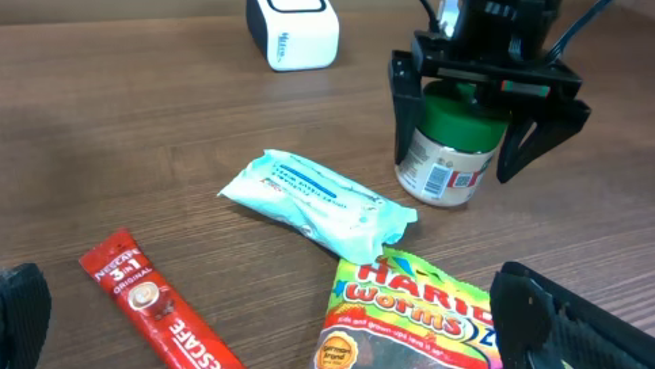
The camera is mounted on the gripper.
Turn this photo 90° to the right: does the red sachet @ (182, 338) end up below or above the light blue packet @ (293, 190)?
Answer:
Above
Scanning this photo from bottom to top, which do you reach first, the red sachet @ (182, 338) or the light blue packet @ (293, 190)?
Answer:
The red sachet
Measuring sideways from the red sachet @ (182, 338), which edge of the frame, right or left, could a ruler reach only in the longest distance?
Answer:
Right
